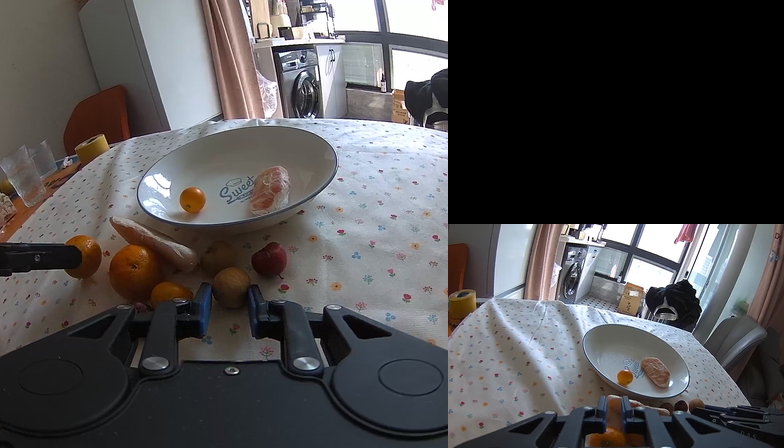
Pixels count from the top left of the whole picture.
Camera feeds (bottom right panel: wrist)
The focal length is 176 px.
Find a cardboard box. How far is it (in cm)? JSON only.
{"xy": [631, 299], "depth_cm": 245.5}
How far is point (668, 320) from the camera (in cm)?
129.9
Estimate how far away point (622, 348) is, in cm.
37.0
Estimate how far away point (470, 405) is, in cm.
16.6
